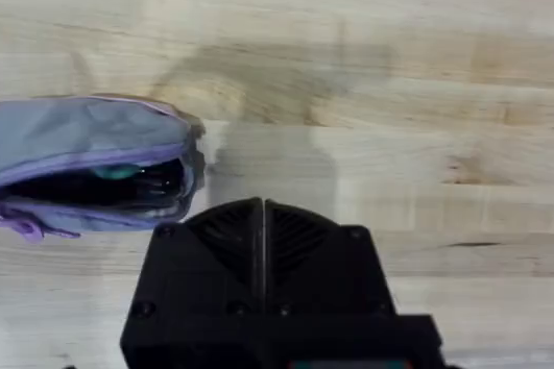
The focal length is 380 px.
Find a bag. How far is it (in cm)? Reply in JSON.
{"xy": [67, 166], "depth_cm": 22.0}
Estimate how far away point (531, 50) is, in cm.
33.9
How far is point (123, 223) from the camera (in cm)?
23.9
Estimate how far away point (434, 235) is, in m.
0.359
